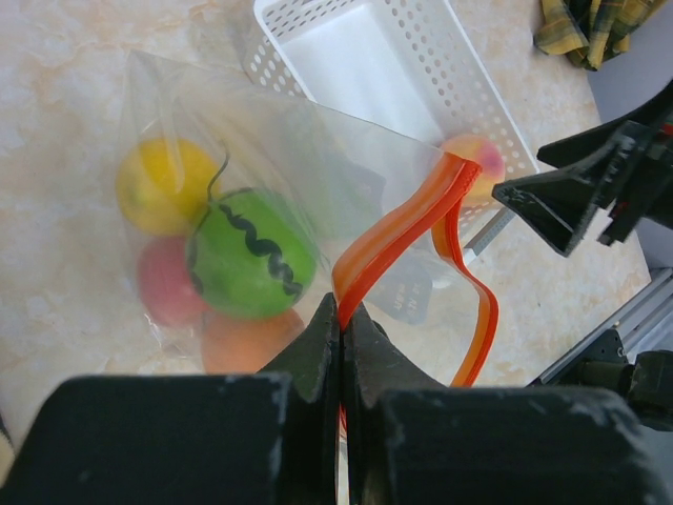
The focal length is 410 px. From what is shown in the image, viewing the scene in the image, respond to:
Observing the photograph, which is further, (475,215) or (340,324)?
(475,215)

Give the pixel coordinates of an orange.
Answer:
[247, 339]

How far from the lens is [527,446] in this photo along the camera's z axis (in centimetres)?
3.0

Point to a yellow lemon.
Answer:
[163,184]

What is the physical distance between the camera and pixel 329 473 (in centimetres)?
6.8

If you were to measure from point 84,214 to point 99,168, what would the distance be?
40 millimetres

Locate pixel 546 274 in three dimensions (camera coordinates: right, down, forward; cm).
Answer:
(28.8, 2.9, 57.6)

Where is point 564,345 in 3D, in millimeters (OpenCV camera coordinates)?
(316, 131, 580)

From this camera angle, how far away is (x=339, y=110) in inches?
17.44

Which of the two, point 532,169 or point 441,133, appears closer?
point 532,169

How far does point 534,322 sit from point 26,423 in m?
0.559

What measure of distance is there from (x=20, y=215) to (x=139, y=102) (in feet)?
0.431

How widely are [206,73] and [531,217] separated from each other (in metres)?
0.317

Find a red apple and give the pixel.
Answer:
(163, 282)

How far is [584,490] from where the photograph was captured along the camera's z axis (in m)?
0.029

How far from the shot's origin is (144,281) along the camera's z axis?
0.339 meters

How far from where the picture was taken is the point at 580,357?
584 millimetres

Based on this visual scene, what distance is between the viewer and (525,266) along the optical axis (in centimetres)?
55.8

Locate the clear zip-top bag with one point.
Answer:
[347,168]

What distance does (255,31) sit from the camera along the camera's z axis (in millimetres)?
339

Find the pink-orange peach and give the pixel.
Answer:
[475,158]

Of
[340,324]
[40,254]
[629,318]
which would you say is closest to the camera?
[340,324]
